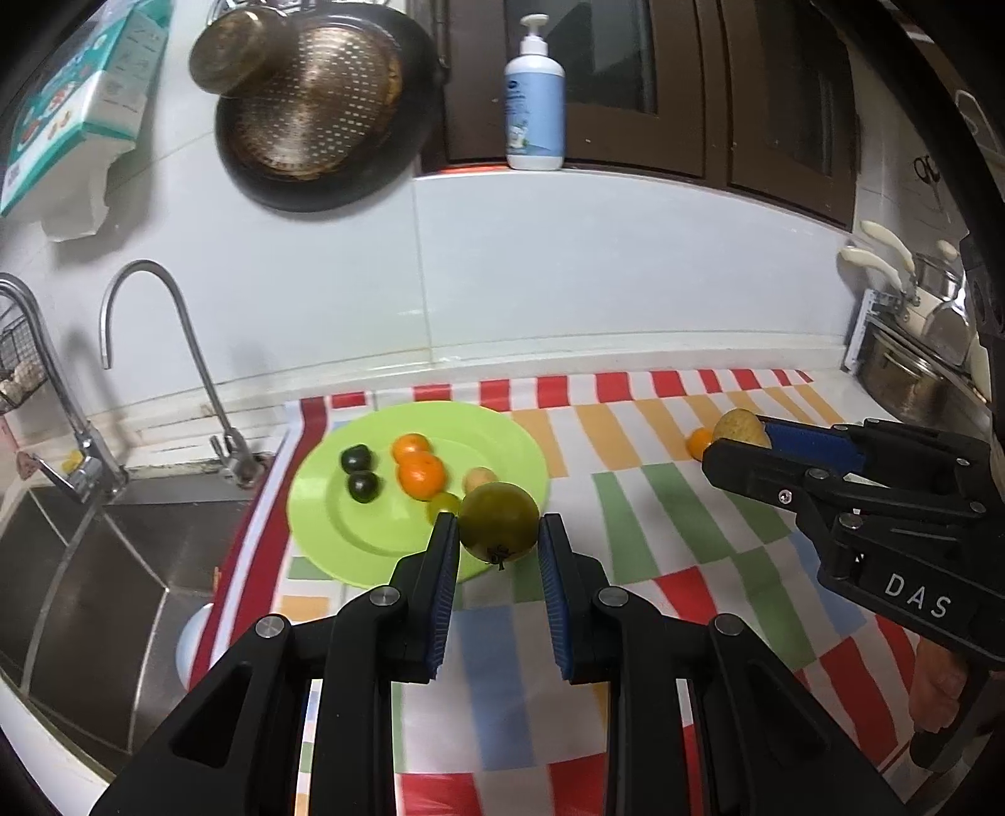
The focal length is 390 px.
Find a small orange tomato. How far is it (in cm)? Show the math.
Position in the image: (413, 443)
Edge pixels: (391, 453), (427, 439)
Size in the image = sqrt((427 - 391)^2 + (453 - 439)^2) = 39 px
Real size ≈ 3.4 cm
Depth = focal length * real size / size in the image = 390 * 3.4 / 39 = 34.0 cm
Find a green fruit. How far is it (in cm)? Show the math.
Position in the image: (497, 520)
Edge pixels: (474, 489), (522, 556)
Size in the image = sqrt((522 - 474)^2 + (556 - 489)^2) = 82 px
Real size ≈ 2.8 cm
Depth = focal length * real size / size in the image = 390 * 2.8 / 82 = 13.3 cm
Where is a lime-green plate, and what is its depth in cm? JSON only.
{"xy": [357, 542], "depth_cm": 26.9}
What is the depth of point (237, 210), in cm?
28.1
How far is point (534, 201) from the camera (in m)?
0.334
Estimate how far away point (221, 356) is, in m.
0.371
